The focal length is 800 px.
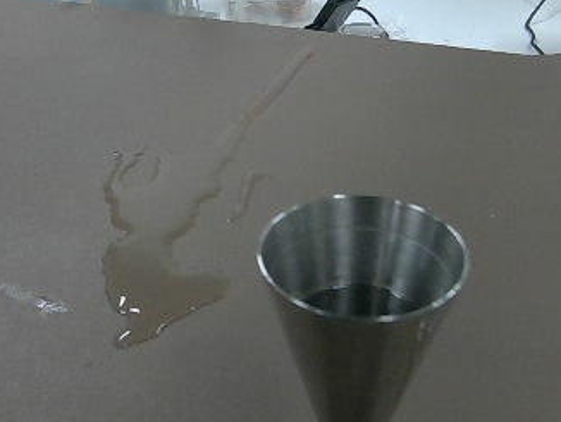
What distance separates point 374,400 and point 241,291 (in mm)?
171

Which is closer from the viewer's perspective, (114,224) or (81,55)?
(114,224)

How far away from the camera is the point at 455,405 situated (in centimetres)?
29.8

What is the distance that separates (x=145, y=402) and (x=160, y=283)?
0.071 meters

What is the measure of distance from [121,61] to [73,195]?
0.633ft

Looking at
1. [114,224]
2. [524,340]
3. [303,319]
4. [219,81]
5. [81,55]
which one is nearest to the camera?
[303,319]

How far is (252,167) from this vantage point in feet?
1.479

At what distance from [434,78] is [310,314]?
0.414m

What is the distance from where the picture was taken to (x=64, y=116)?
0.512m

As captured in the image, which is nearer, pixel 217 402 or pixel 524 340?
pixel 217 402

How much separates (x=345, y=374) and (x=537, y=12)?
2.927 ft

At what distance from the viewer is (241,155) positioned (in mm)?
463

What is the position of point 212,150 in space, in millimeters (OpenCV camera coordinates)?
(-40, -36, 470)

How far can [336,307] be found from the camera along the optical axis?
20.6 cm

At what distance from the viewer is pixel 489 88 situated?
0.536m

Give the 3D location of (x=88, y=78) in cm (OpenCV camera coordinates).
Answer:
(-13.7, -9.4, 56.4)

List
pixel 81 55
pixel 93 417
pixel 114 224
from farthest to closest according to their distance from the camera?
pixel 81 55
pixel 114 224
pixel 93 417

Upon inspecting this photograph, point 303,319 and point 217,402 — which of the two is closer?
point 303,319

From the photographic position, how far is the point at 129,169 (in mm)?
451

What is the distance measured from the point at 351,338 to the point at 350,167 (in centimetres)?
28.6

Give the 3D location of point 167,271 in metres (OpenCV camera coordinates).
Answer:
(-0.052, 0.027, 0.370)

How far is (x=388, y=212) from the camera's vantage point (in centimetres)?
19.7

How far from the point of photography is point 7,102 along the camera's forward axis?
20.94 inches
